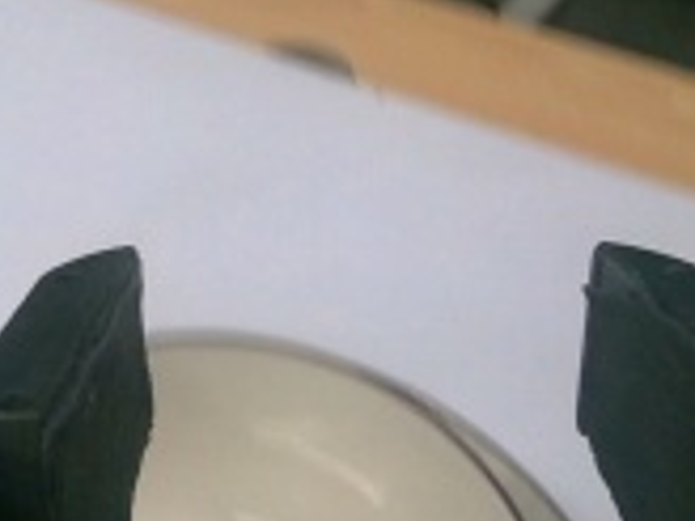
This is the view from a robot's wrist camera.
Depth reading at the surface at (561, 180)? 313 mm.
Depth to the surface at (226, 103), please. 335 mm.
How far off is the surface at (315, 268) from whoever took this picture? 282 mm.
